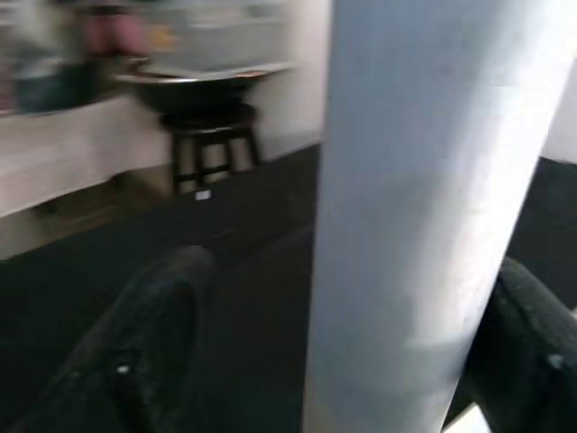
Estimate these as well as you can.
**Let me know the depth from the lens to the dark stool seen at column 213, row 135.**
Approx. 86.9 centimeters.

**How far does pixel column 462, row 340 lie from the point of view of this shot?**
Approx. 6.8 centimeters.

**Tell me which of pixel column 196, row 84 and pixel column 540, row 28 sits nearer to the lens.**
Pixel column 540, row 28.

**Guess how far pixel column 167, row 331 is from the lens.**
Approx. 6.7 centimeters.

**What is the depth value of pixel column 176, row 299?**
Approx. 7.2 centimeters.

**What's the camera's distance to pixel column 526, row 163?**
Approx. 5.6 centimeters.

